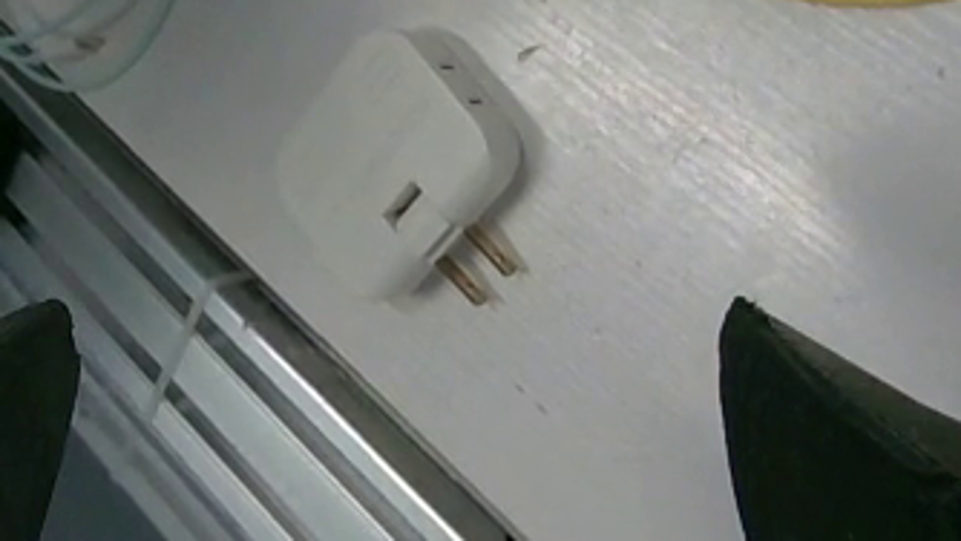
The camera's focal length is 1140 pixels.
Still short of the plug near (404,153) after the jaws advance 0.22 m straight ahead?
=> No
